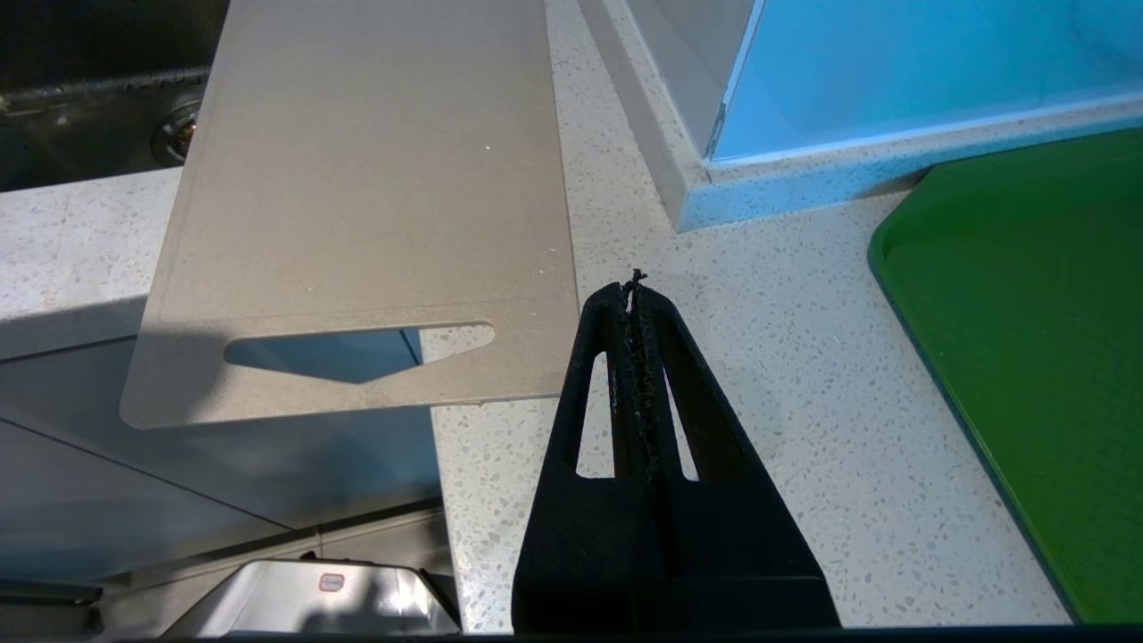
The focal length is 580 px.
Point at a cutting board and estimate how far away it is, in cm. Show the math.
Position in the image: (367, 205)
Endpoints: (170, 216), (564, 184)
Size in pixels = sqrt((564 - 170)^2 + (216 - 184)^2) = 395 px
True size ≈ 24.2 cm
Distance = focal length * true size / size in pixels = 580 * 24.2 / 395 = 35.5 cm
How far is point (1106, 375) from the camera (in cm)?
32.6
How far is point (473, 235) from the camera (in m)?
0.351
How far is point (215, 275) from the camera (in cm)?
32.9
